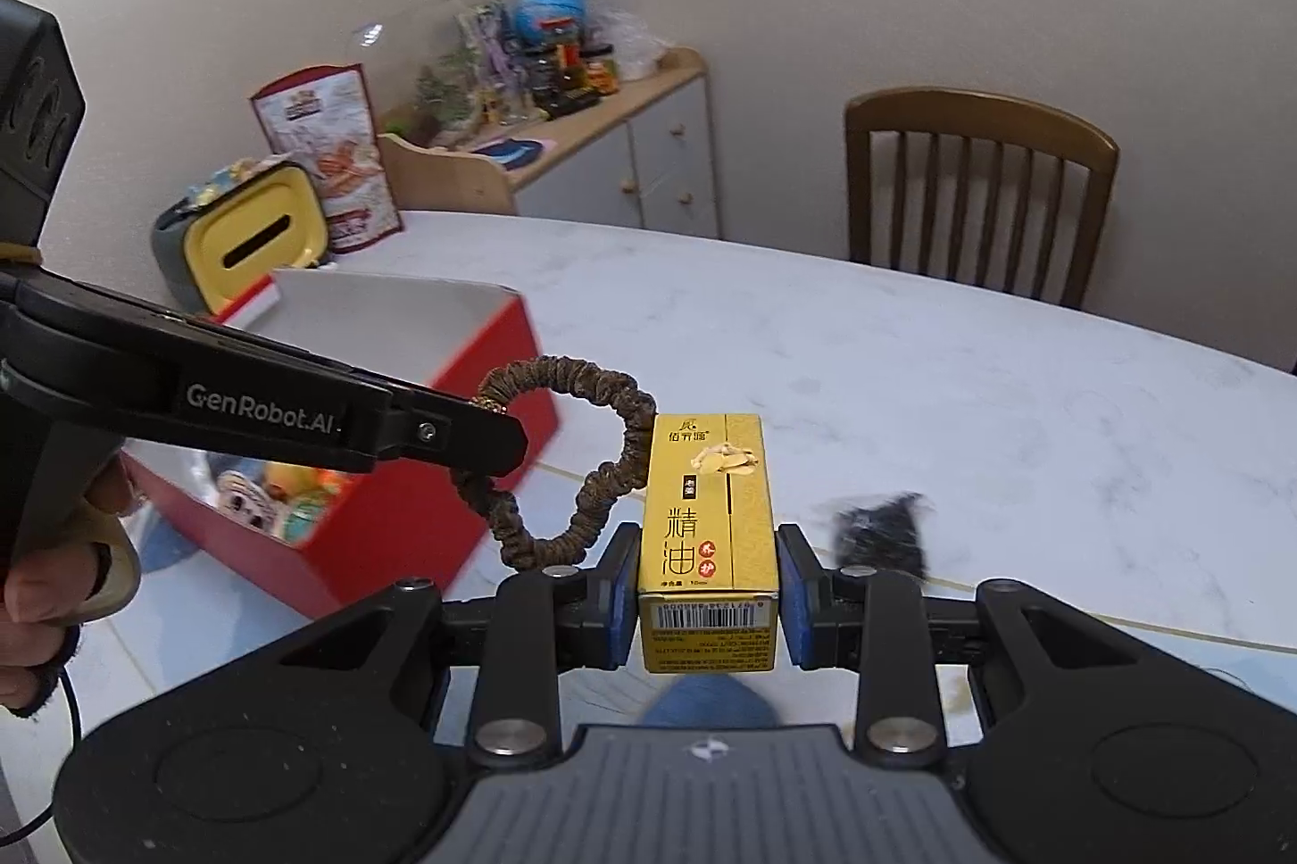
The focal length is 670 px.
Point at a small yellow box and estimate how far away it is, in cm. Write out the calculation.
Location: (709, 526)
Edge pixels: (642, 543), (774, 543)
Size in pixels = 774 - 642 = 132 px
Physical size ≈ 2.7 cm
Distance from the camera = focal length × physical size / size in pixels = 670 × 2.7 / 132 = 13.7 cm
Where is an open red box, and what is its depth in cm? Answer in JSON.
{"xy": [432, 511], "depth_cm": 33.3}
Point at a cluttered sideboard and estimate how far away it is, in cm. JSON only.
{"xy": [617, 141], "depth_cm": 94.5}
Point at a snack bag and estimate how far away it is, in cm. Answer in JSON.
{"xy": [327, 161], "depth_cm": 65.8}
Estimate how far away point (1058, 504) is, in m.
0.359
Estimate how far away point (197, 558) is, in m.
0.370
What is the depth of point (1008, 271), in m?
1.056
